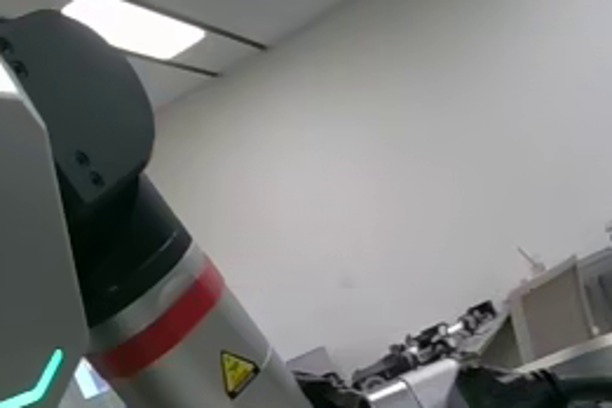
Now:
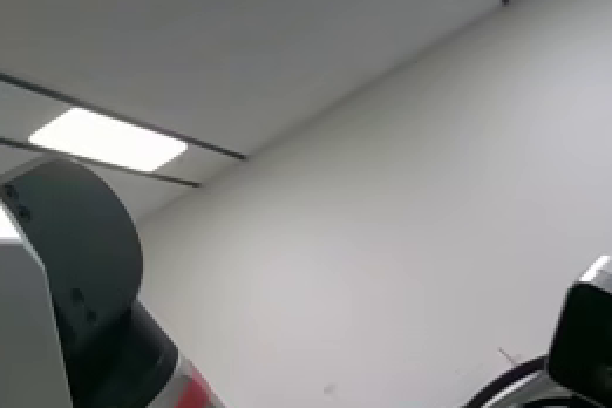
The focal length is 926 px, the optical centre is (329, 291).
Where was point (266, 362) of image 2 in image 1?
[282, 256]
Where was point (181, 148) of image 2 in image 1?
[200, 36]
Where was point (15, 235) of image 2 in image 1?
[13, 90]
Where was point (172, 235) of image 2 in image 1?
[189, 126]
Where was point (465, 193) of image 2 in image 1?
[489, 88]
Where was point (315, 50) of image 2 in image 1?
out of view
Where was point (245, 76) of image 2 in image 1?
out of view
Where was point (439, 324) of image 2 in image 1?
[458, 222]
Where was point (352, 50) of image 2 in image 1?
out of view
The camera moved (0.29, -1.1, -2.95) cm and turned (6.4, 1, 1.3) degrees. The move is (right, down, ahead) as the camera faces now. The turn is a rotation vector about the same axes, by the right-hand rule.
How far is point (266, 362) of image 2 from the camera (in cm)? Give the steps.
Match in image 1: (282, 256)
Lens distortion: small
Without the rotation = (282, 256) rotated by (-6.4, -1, -1.3) degrees = (266, 361)
Parallax in y = 361 − 362 = -1 px, too small to triangulate
Depth ≈ 585.3 cm
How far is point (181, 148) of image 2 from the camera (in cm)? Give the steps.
Match in image 1: (200, 36)
Lens distortion: small
Without the rotation = (200, 36) rotated by (-6.4, -1, -1.3) degrees = (182, 147)
Parallax in x = 182 − 181 = 1 px, too small to triangulate
Depth ≈ 534.0 cm
